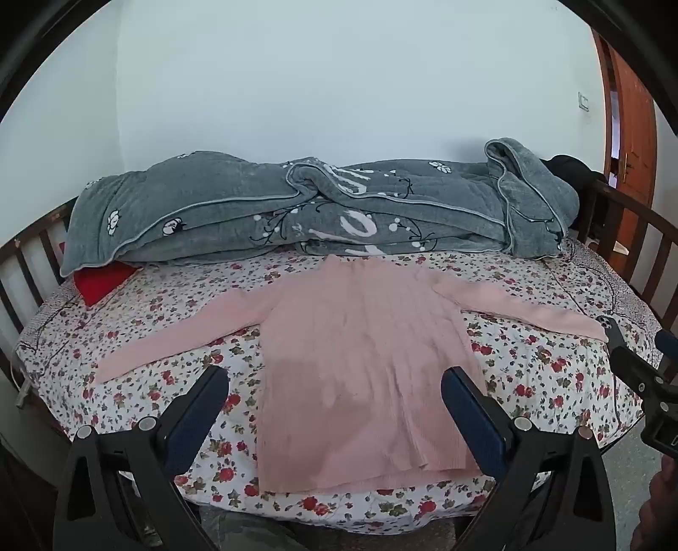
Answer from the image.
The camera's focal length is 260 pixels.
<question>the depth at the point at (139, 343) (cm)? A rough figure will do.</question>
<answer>43 cm.</answer>
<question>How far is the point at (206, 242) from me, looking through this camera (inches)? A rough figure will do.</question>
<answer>25 in.</answer>
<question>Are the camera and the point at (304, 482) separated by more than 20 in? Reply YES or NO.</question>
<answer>NO.</answer>
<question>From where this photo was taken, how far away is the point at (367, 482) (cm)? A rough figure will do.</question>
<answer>26 cm.</answer>
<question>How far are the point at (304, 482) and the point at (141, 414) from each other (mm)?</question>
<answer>289 mm.</answer>
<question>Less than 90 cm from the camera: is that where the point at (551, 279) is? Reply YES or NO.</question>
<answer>YES.</answer>
